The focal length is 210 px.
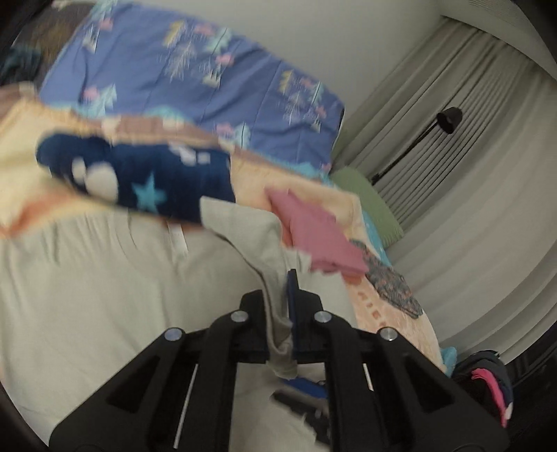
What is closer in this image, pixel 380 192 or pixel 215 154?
pixel 215 154

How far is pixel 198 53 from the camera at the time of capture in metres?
0.62

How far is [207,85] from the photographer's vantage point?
27.99 inches

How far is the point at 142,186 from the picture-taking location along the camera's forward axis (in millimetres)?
251

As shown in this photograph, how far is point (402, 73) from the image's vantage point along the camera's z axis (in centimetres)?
111.0

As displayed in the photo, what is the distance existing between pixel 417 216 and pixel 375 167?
1.481ft

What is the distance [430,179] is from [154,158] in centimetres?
125.6

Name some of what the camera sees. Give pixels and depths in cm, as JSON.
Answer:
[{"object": "blue patterned pillow", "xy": [194, 86], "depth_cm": 68.7}, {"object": "navy star plush", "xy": [139, 174], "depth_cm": 24.7}, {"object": "pink garment", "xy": [313, 232], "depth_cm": 44.7}, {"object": "pale grey T-shirt", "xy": [104, 278], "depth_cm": 17.0}, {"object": "floor lamp", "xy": [418, 139], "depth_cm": 103.5}]

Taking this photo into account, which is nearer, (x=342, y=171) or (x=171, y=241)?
(x=171, y=241)

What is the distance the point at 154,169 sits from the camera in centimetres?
25.8

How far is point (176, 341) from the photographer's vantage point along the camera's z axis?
2.56 inches

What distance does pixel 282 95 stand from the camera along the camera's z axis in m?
0.91

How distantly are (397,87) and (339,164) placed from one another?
79.3 centimetres

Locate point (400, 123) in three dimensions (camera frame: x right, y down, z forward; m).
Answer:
(0.818, -0.644, 1.126)

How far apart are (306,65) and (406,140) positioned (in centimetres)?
78.2

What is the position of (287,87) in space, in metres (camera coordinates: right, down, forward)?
(0.048, -0.667, 0.909)

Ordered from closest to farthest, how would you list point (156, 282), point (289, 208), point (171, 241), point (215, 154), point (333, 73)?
point (156, 282) < point (171, 241) < point (215, 154) < point (289, 208) < point (333, 73)

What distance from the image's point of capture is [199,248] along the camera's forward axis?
28.8 cm
